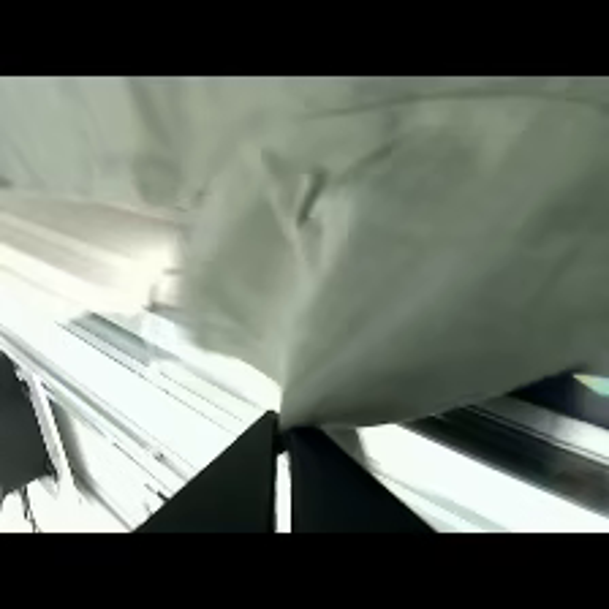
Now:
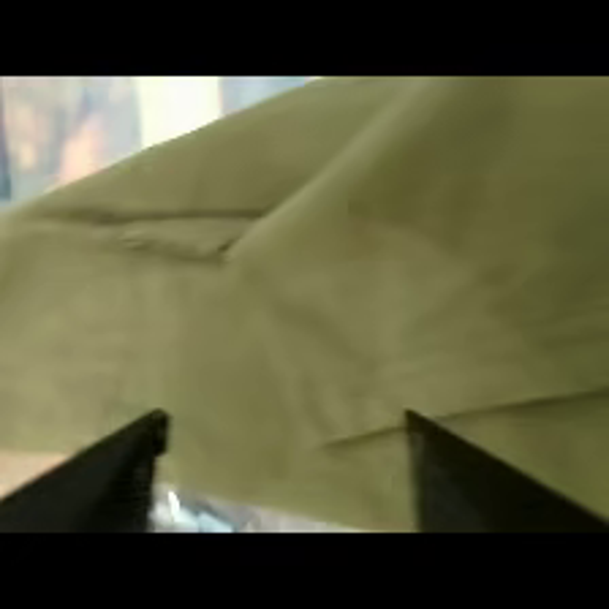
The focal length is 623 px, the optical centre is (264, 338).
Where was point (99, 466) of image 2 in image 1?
on the gripper
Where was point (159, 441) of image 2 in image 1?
on the gripper
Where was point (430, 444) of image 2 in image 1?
on the gripper
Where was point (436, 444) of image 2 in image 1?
on the gripper
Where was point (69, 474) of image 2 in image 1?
on the gripper
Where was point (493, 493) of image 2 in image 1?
on the gripper
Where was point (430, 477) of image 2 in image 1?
on the gripper
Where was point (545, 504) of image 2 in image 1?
on the gripper
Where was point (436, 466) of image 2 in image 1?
on the gripper
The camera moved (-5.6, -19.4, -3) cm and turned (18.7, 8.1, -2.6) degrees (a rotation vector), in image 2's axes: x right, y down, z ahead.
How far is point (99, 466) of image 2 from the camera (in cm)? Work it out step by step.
In image 1: it moves with the camera, so can't triangulate
Depth by eye ~ 12.9 cm
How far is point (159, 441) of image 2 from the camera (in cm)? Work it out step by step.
In image 1: it moves with the camera, so can't triangulate
Depth by eye ~ 15.9 cm
